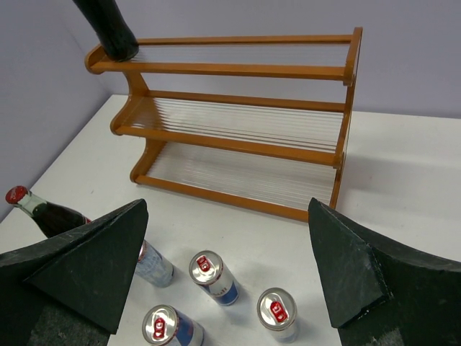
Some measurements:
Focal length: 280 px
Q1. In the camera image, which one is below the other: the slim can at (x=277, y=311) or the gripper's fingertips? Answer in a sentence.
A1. In the camera image, the slim can at (x=277, y=311) is below the gripper's fingertips.

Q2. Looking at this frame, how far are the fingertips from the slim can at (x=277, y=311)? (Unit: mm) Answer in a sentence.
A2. The gap between the jaw tips and the slim can at (x=277, y=311) is about 275 mm.

